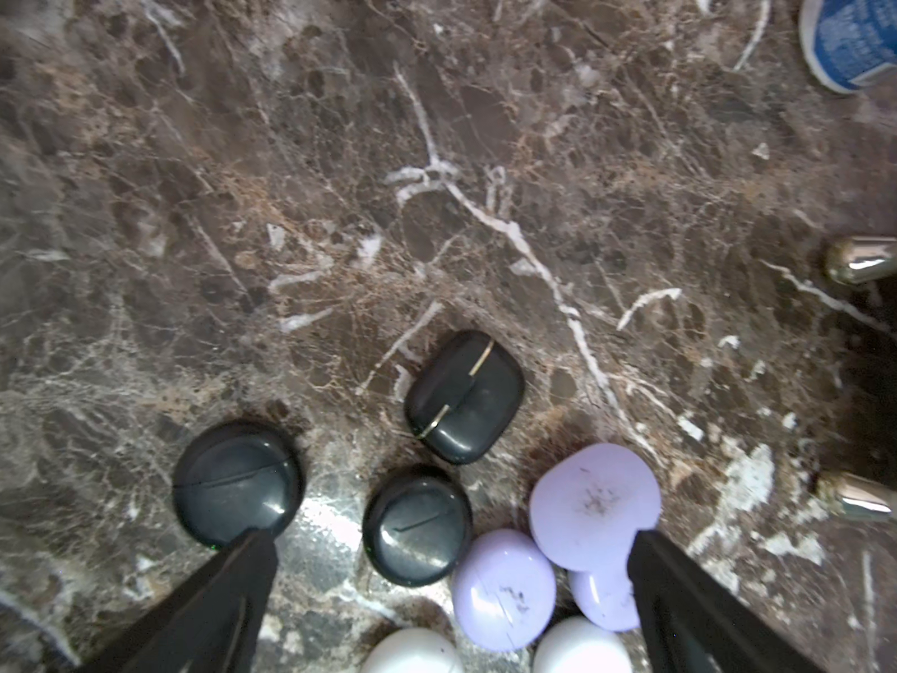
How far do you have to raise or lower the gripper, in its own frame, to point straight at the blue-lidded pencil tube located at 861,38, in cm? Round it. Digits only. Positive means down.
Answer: -13
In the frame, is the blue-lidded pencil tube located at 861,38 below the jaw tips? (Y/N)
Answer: N
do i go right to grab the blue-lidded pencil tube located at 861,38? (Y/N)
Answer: Y
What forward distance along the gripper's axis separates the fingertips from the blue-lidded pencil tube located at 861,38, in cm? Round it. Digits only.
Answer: 17
